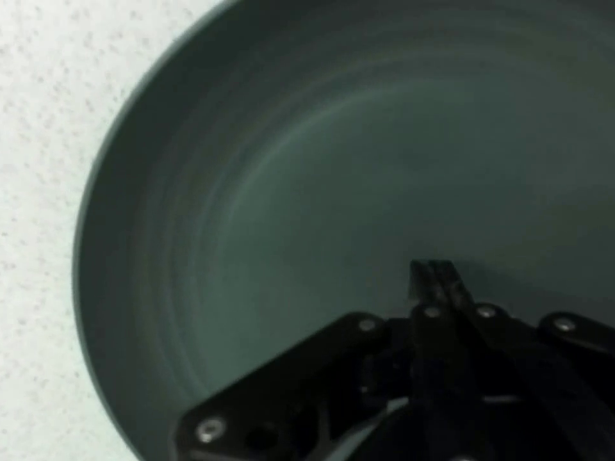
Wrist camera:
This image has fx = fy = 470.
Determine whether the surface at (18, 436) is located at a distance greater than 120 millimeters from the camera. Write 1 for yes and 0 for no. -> 1
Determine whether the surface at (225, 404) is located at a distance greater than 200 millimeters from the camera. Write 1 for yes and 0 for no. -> 0
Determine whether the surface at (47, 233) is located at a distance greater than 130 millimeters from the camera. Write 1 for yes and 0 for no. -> 1
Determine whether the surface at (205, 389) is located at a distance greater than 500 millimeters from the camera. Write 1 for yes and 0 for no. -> 0
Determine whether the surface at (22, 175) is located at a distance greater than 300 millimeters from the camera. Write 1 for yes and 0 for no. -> 0
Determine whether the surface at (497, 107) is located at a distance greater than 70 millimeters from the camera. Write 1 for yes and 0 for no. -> 1
